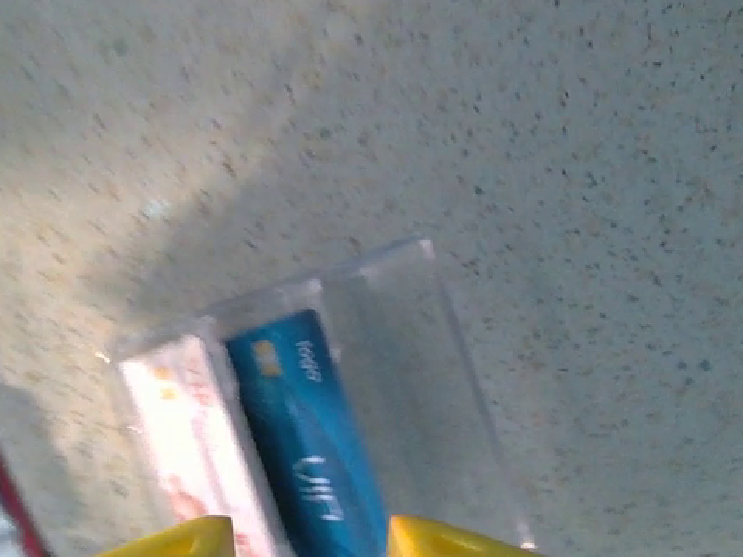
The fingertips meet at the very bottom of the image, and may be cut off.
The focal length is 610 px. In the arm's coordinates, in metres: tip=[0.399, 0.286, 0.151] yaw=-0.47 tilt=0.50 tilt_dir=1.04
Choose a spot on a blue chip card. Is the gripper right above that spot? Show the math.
Blue chip card: pixel (293, 401)
Where the gripper would land: (299, 446)
Offset right in the picture ~ -0.001 m
Offset up in the picture ~ 0.014 m
Picture right, in the arm's axes = (cos(yaw), sin(yaw)) = (cos(-0.47), sin(-0.47)) = (0.892, -0.453)
Picture up, in the arm's axes = (-sin(yaw), cos(yaw)) = (0.453, 0.892)
Move = offset right * picture right + offset up * picture up = -0.001 * (0.892, -0.453) + 0.014 * (0.453, 0.892) = (0.005, 0.013) m
Target = tip + move = (0.399, 0.286) + (0.005, 0.013) = (0.404, 0.299) m
Distance to move = sqrt(0.005**2 + 0.013**2) = 0.014 m
Lined up (within 0.02 m)? 0.014 < 0.02, so yes
